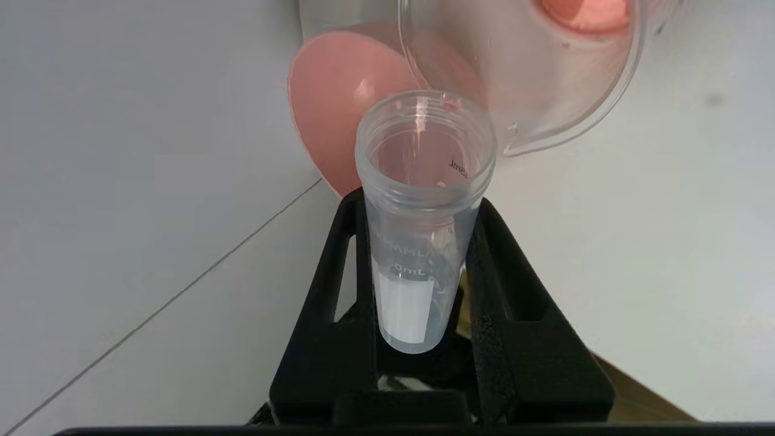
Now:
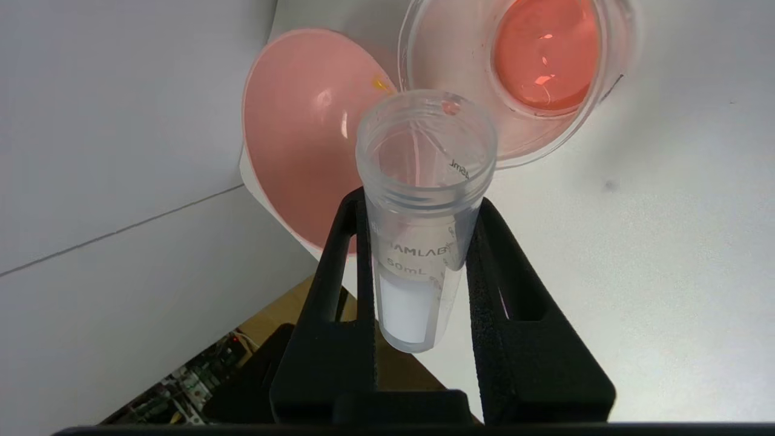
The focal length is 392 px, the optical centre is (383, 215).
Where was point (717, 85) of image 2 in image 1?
out of view
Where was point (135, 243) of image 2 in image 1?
[251, 253]
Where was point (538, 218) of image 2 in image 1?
[628, 154]
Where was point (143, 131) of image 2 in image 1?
[222, 163]
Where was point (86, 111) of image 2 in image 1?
[173, 165]
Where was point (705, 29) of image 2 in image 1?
out of view
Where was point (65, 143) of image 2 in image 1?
[168, 195]
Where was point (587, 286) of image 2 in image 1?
[708, 218]
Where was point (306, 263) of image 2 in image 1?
hidden
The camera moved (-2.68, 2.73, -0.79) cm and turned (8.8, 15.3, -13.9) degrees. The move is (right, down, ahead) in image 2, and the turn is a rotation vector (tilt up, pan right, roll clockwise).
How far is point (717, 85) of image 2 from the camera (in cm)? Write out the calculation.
Same point in image 1: out of view, so can't triangulate
Estimated depth ≈ 19.0 cm
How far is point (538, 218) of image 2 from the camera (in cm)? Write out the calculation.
Same point in image 1: (628, 154)
Lens distortion: small
Without the rotation = (628, 154) rotated by (-8.8, -15.3, 13.9) degrees = (501, 260)
Parallax in y = 260 - 218 = 42 px
Pixels from centre = 260 - 215 = 45 px
Depth = (focal length · move down - pixels from centre · move ahead) / parallax = (392 · 2.73 - 45 · (-0.79)) / 42 = (1070.16 - (-35.55)) / 42 = 1105.71 / 42 = 26.3 cm
